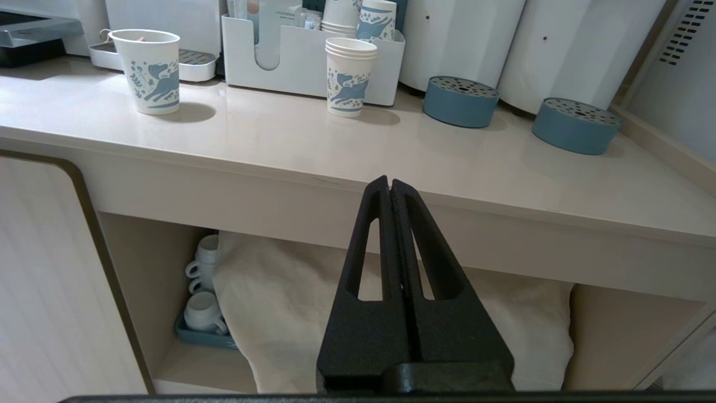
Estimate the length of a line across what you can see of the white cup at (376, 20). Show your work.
Physical span ≈ 5.4 cm
Edge pixels: (359, 20), (395, 22)
Span in pixels = √((395 - 359)² + (22 - 20)²) = 36 px
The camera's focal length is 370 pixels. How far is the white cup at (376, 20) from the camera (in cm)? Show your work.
Depth = focal length × physical span / span in pixels = 370 × 5.4 / 36 = 55.5 cm
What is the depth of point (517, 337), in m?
0.675
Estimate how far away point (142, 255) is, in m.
0.571
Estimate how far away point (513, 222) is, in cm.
41.2
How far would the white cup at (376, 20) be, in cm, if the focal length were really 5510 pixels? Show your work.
Depth = focal length × physical span / span in pixels = 5510 × 5.4 / 36 = 826.5 cm
